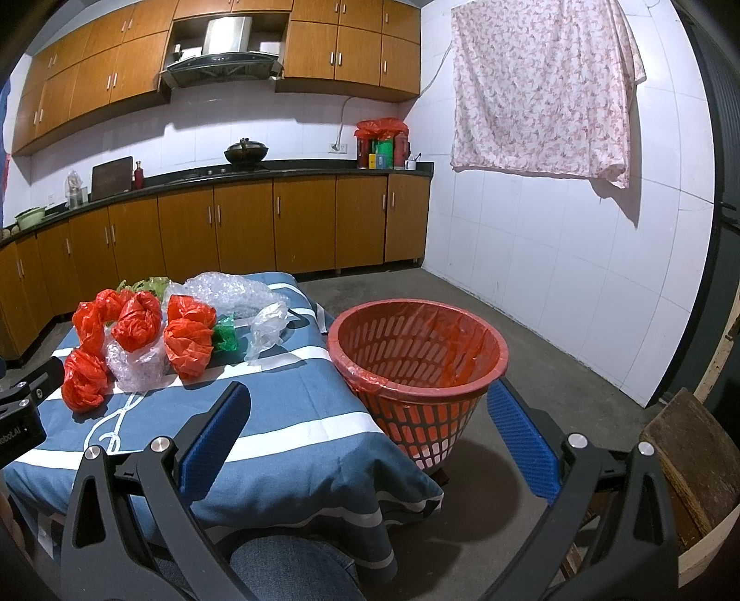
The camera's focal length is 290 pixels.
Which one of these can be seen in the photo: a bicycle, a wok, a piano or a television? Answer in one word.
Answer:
Wok
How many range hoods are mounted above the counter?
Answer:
There is one range hood above the counter.
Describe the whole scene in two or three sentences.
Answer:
This is a kitchen with wooden cabinets, a dark countertop and white tiled walls. In front, crumpled plastic bags lie on a table covered with a blue and white striped cloth, next to a red plastic basket. Two gripper jaws with blue pads reach in from the bottom of the view.
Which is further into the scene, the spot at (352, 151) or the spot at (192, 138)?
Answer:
The spot at (352, 151)
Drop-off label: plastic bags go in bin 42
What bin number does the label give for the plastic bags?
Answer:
The label gives bin 42 for the plastic bags.
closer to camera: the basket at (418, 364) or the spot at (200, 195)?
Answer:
The basket at (418, 364)
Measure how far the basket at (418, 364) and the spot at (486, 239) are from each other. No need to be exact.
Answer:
134 cm
